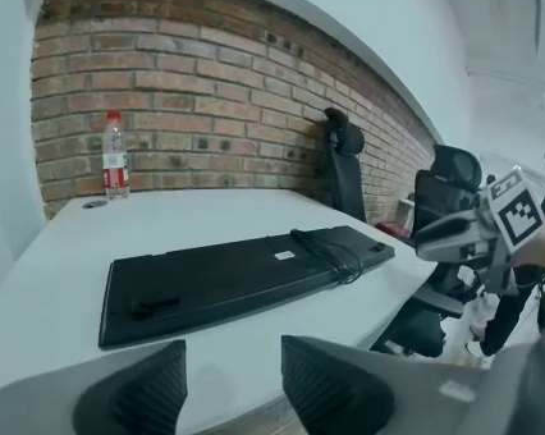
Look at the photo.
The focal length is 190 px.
Input: Is pixel column 388, row 259 nearer the camera than pixel column 248, row 110 is?
Output: Yep
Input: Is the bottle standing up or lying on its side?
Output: The bottle is standing upright.
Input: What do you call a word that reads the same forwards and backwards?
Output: A palindrome
Input: How much extra distance from the camera does the keyboard near column 238, row 275 have compared with pixel column 298, row 370? Tell me briefly.
Output: Just about 138 mm.
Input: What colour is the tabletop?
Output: The tabletop is white.
Input: Depth check: which is nearer the camera, pixel column 157, row 220 or pixel column 269, row 338? Tell me briefly.
Output: Pixel column 269, row 338 is nearer.
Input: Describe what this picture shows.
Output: A black keyboard lies face down on a white table with a bottle near the back, in front of a brick wall, with office chairs and another gripper off to the right.
